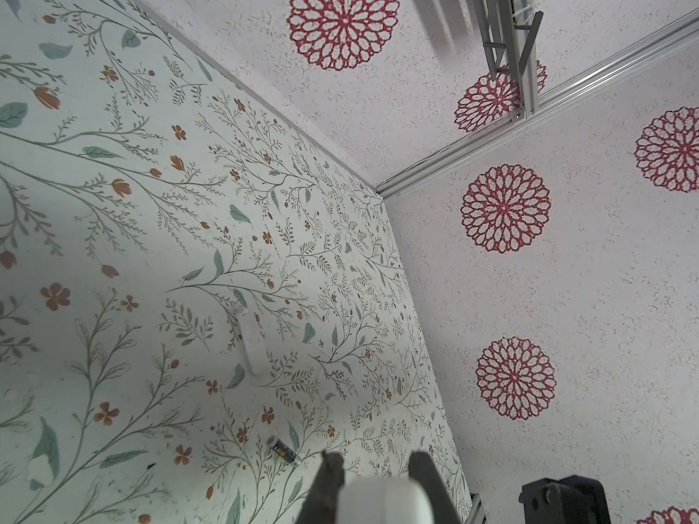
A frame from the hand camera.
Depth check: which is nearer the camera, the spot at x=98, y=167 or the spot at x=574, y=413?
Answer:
spot at x=98, y=167
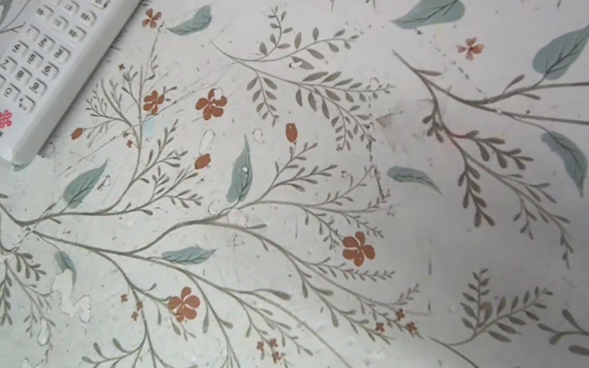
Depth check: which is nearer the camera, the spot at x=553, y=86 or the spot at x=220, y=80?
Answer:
spot at x=553, y=86
